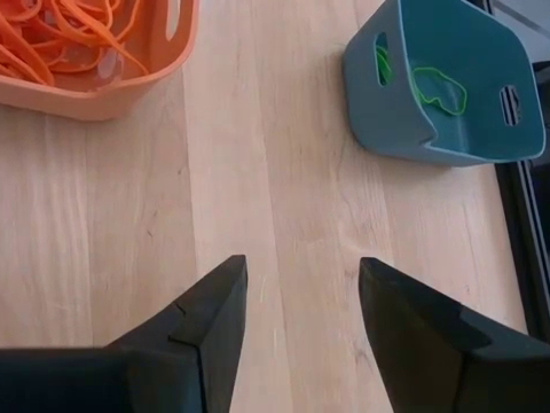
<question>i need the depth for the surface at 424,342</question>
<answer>Approx. 7.1 cm</answer>
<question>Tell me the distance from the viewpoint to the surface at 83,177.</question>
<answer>Approx. 16.1 cm</answer>
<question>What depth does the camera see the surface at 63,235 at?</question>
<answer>Approx. 15.3 cm</answer>
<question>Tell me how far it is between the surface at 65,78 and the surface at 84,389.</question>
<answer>Approx. 16.0 cm</answer>
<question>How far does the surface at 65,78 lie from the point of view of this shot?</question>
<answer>Approx. 15.8 cm</answer>
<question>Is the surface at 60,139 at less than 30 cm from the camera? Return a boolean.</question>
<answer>True</answer>
